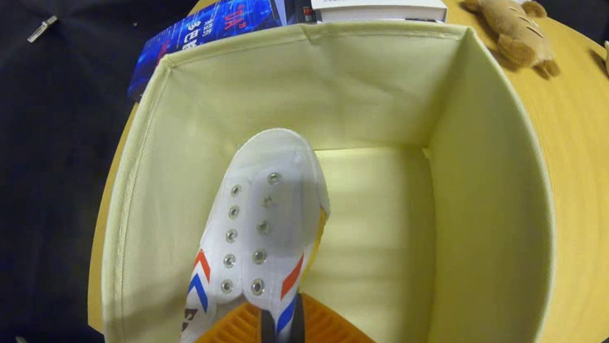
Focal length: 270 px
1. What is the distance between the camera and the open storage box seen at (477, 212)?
14.4 cm
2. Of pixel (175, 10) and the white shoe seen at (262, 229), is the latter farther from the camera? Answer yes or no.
No
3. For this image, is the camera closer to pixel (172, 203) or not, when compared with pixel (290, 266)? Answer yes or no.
No
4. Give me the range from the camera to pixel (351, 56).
14.9 cm
